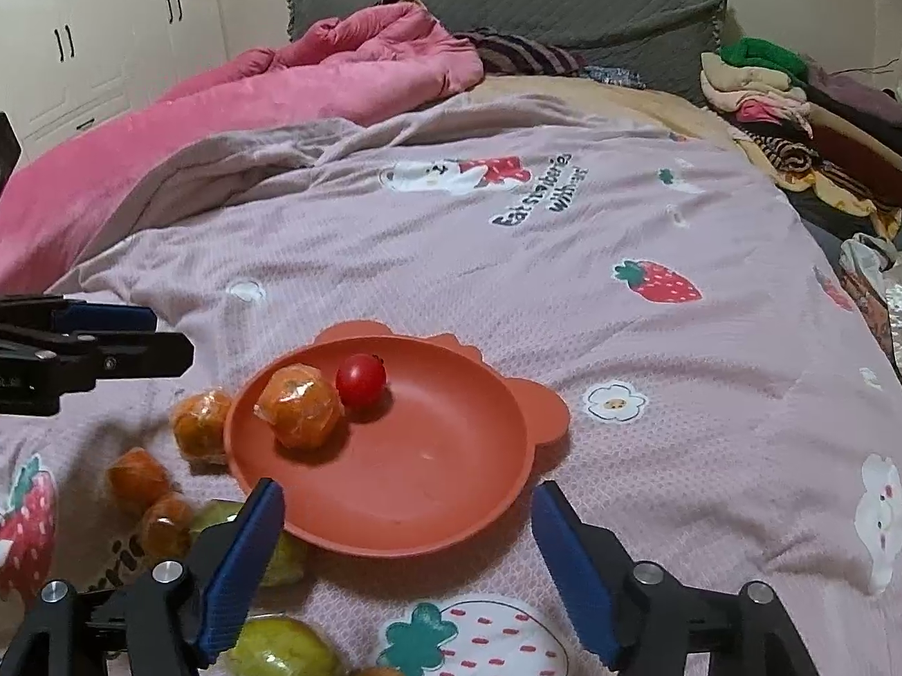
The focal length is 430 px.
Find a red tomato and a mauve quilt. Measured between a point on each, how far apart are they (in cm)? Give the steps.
Red tomato: pixel (360, 378), depth ≈ 22.6 cm
Mauve quilt: pixel (481, 256), depth ≈ 31.5 cm
Offset across the image ≈ 12.5 cm
Depth offset = 31.5 − 22.6 = 8.9 cm
Total distance = √(offset across the image² + depth offset²) = √(12.5² + 8.9²) = 15.3 cm
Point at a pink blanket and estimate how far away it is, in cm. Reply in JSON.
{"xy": [246, 105], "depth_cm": 48.2}
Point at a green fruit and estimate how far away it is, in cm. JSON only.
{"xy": [280, 665], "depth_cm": 12.8}
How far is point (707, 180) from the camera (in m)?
0.451
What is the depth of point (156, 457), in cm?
21.8
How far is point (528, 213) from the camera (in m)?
0.369
